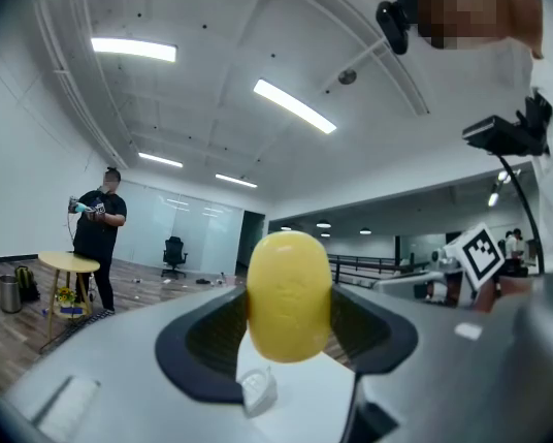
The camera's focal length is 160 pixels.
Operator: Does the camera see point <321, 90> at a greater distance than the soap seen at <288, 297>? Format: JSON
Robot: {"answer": true}
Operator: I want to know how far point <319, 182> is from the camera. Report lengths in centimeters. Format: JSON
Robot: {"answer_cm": 380.6}
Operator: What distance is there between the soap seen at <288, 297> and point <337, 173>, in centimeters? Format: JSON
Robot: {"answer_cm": 365.6}
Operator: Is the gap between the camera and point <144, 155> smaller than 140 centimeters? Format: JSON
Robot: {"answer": false}
